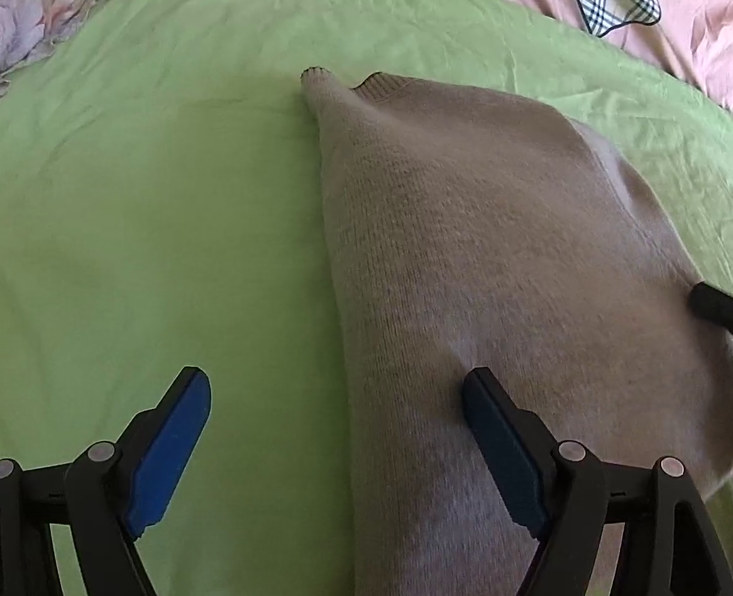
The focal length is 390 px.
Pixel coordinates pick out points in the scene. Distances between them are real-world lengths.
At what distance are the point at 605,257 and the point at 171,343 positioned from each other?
0.203m

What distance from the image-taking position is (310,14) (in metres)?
0.302

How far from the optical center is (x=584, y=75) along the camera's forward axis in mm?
367

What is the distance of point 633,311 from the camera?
0.489 ft

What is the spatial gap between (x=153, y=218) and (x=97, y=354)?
0.080 meters

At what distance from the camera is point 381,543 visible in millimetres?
105

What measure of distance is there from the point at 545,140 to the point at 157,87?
27.7cm

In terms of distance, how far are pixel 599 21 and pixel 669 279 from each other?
47.1cm

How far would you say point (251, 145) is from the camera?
0.217 m

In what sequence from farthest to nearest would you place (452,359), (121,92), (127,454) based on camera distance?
(121,92), (452,359), (127,454)

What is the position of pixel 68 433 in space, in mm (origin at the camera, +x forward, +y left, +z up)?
(119, 122, -60)

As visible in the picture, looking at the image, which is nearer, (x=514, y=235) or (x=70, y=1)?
(x=514, y=235)

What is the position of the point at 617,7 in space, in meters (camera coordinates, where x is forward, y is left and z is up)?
(0.361, -0.388, 0.412)

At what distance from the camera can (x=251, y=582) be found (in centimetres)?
11.2

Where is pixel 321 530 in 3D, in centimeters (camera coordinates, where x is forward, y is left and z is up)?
(12.8, 1.5, -8.8)

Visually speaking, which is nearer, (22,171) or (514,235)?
(514,235)

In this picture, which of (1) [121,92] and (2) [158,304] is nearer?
(2) [158,304]

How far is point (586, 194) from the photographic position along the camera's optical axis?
0.185 meters

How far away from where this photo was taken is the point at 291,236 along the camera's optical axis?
191 millimetres

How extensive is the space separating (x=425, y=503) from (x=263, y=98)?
258mm

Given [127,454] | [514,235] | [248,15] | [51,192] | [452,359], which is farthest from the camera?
[248,15]

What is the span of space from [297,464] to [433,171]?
0.422 feet

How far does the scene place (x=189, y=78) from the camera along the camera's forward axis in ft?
0.779
